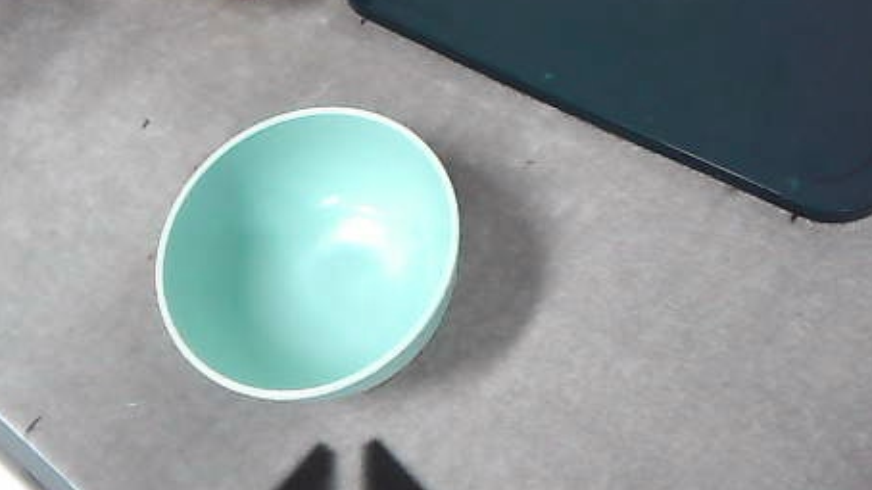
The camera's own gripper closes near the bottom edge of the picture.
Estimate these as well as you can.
- How far are the gripper fingertips from the teal bowl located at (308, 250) (cm)? Number only.
= 26.4
